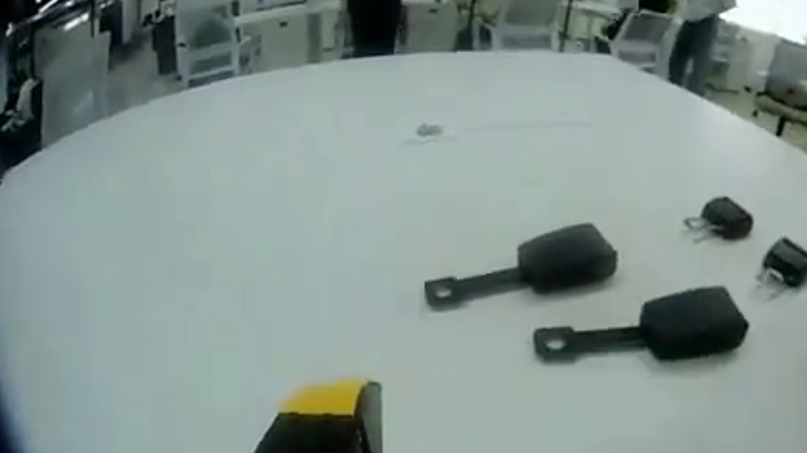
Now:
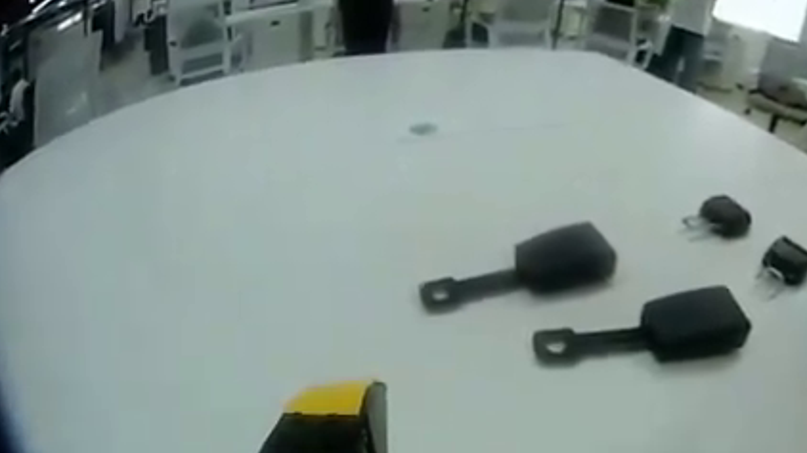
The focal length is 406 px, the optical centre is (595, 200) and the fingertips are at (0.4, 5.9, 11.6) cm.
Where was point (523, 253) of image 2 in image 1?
[525, 253]
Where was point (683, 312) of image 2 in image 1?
[682, 312]
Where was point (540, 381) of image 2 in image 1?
[539, 378]
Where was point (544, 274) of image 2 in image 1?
[545, 273]
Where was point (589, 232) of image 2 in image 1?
[591, 233]
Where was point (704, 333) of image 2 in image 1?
[703, 332]
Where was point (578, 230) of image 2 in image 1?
[580, 231]
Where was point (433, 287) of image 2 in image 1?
[436, 285]
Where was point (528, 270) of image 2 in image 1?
[530, 270]
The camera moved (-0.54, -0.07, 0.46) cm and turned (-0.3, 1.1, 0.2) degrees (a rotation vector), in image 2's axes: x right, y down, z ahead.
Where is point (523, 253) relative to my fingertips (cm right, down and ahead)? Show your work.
Match in image 1: (525, 253)
Lens distortion: small
Corrected for the turn = (525, 253) rotated by (0.3, -1.1, -0.2) degrees = (517, 251)
Parallax in x = 517 - 523 = -6 px, too small to triangulate
Depth ≈ 31.8 cm
Right of the camera ≈ -5.8 cm
Down from the camera ≈ 4.2 cm
Offset = (right, down, depth) - fingertips = (-5.8, 4.2, 31.8) - (0.4, 5.9, 11.6) = (-6.2, -1.7, 20.2) cm
Between the fingers? no
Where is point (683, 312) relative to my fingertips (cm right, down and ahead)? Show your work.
Match in image 1: (682, 312)
Lens distortion: small
Corrected for the turn = (682, 312) rotated by (0.3, -1.1, -0.2) degrees = (674, 309)
Parallax in x = 674 - 683 = -9 px, too small to triangulate
Depth ≈ 28.6 cm
Right of the camera ≈ 6.5 cm
Down from the camera ≈ 8.2 cm
Offset = (right, down, depth) - fingertips = (6.5, 8.2, 28.6) - (0.4, 5.9, 11.6) = (6.1, 2.3, 17.0) cm
Between the fingers? no
